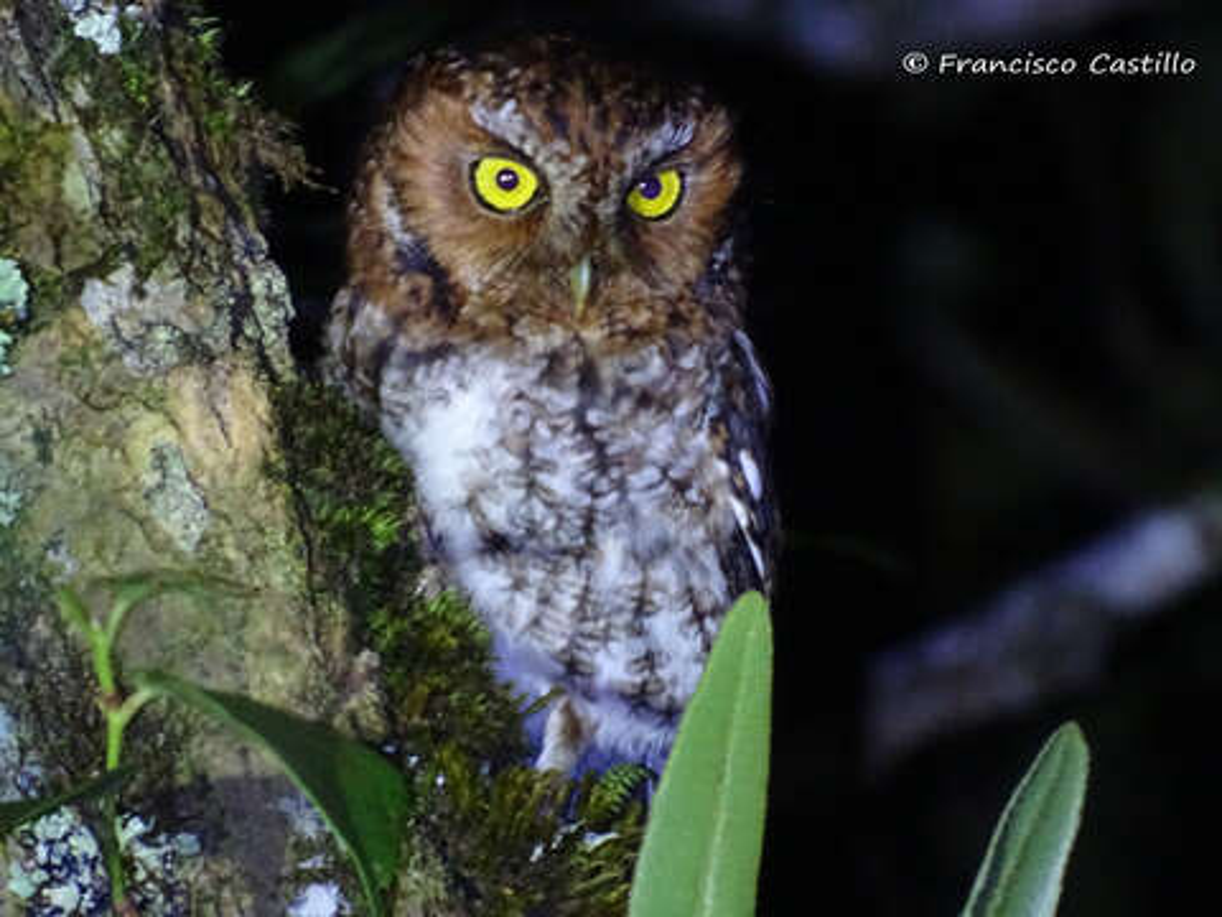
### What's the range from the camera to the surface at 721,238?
52.4 cm

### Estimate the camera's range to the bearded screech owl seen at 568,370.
50.0 cm

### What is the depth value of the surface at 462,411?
49.1 cm

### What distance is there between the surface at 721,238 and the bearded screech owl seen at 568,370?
5.1 cm

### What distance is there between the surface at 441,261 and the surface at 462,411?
3.2 cm

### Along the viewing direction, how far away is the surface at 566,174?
48.5 cm

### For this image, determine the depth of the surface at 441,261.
49.6 cm

